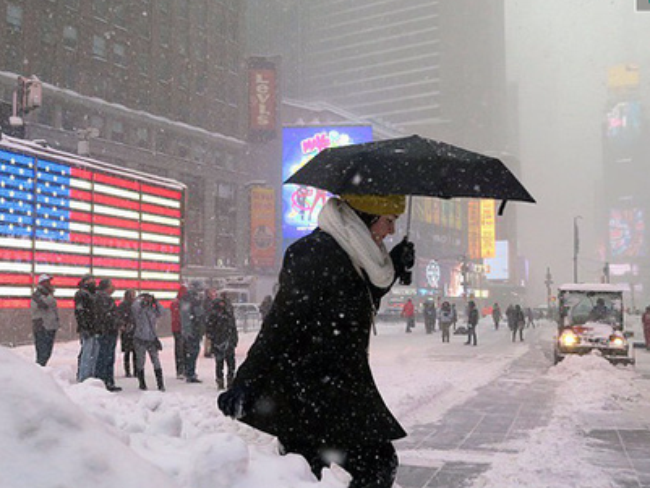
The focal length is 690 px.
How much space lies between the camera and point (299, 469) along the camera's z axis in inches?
108

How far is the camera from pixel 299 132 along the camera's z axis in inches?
2474

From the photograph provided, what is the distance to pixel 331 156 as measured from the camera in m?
3.58

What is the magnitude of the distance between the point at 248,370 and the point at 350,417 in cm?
46

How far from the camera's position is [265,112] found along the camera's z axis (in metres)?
63.0

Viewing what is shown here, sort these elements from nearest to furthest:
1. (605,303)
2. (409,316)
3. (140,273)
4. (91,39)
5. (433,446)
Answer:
(433,446) < (605,303) < (140,273) < (409,316) < (91,39)

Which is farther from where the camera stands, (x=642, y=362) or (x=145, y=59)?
(x=145, y=59)

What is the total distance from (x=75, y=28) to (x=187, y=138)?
500 inches

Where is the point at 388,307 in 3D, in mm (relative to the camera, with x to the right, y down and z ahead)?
(5598, 5623, 61201)

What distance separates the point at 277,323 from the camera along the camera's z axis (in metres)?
2.85

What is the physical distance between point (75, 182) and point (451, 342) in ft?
58.5

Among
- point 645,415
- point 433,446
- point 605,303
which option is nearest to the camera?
point 433,446

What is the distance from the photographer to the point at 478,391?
13.1 metres

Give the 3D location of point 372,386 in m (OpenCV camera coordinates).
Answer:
(0.20, 0.61, 2.95)

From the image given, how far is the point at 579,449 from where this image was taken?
24.1 feet

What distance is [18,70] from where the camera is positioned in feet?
146

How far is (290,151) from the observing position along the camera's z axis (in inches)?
2456

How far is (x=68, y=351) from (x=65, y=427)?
18119mm

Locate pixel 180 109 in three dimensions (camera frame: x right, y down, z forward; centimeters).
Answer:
(-1229, -1144, 5868)

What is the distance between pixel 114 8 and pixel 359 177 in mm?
55036

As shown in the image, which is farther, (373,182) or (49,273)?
(49,273)

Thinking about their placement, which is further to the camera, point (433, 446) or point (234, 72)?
point (234, 72)

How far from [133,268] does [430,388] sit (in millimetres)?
14512
